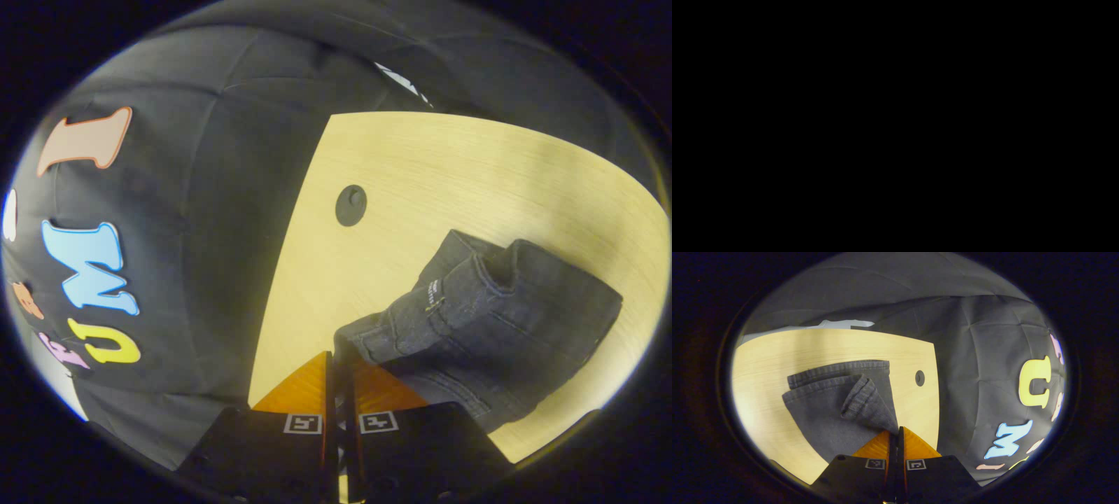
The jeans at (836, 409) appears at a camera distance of 16.5cm.
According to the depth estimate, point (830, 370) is 17.0cm from the camera.
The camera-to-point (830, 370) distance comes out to 17.1cm.
